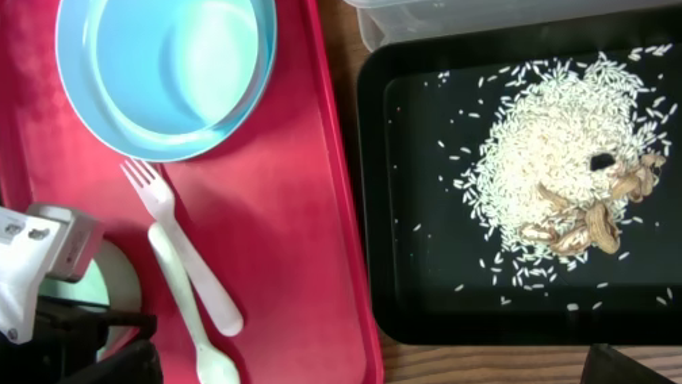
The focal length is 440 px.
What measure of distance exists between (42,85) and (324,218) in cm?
27.2

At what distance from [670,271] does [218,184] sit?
31.5 cm

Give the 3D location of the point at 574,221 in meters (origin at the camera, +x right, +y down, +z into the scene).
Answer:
(0.148, 0.018, 0.267)

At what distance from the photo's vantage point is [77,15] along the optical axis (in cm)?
35.9

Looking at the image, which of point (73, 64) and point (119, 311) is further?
point (73, 64)

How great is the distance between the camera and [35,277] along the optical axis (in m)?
0.25

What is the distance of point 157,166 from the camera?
1.174 feet

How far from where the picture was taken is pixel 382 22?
0.26 meters

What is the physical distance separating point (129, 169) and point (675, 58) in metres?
0.39

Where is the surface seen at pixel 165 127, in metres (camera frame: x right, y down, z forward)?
(-0.130, -0.048, 0.338)

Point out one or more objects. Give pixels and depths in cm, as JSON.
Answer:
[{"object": "black tray", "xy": [416, 233], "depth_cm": 30.2}]

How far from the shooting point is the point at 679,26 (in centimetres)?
24.1

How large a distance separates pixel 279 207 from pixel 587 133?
21.6 cm

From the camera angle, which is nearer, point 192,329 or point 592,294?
point 592,294

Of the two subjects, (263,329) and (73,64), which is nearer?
(263,329)

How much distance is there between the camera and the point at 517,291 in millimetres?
283

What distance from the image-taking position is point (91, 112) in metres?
0.35

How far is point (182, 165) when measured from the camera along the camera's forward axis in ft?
1.16
